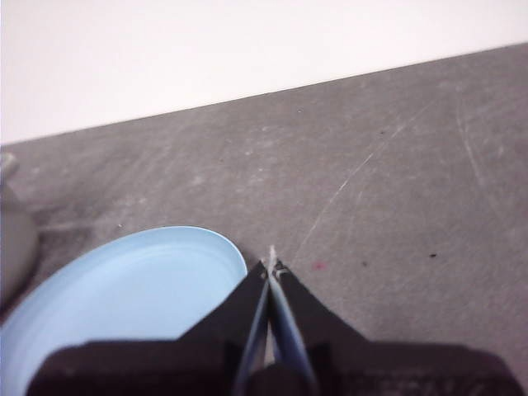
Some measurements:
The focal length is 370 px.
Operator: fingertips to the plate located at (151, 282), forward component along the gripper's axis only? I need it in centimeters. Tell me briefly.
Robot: Approx. 16.6 cm.
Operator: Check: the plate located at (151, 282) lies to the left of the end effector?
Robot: yes
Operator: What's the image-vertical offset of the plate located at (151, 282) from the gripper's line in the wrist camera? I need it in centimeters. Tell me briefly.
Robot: Should be 11.9 cm down.
